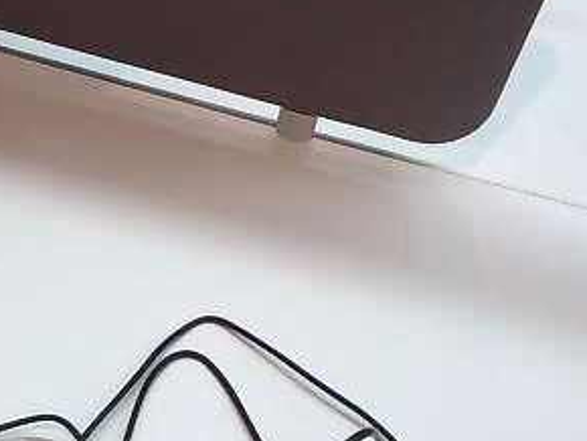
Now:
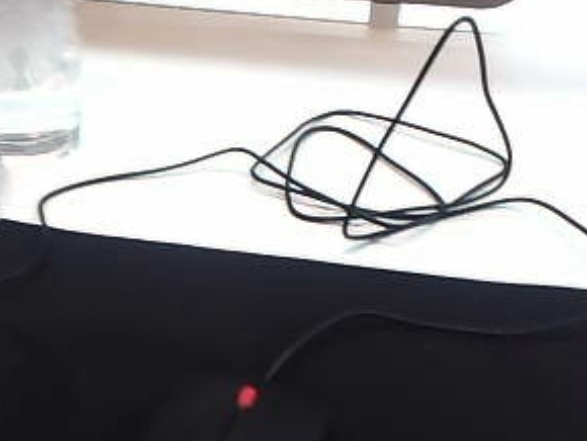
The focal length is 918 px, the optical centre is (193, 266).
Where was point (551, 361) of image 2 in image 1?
out of view
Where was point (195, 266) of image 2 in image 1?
out of view
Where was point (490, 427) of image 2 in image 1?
out of view
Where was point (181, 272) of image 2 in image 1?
out of view
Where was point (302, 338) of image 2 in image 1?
out of view
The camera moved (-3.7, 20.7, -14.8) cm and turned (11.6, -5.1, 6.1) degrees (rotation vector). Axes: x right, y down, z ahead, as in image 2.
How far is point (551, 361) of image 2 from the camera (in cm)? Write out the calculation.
Same point in image 1: out of view, so can't triangulate
Depth by eye ≈ 36.8 cm
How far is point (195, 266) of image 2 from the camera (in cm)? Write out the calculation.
Same point in image 1: out of view, so can't triangulate
Depth by eye ≈ 42.6 cm
